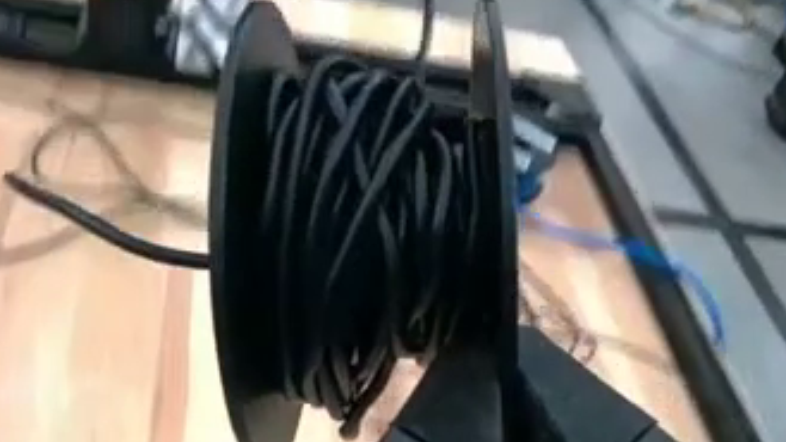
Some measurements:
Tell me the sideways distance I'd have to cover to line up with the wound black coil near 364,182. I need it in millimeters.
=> 19 mm to the left
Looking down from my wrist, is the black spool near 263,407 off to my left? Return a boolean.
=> true
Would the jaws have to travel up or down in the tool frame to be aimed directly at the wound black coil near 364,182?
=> up
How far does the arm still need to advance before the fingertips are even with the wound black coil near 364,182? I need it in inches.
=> 0.3 in
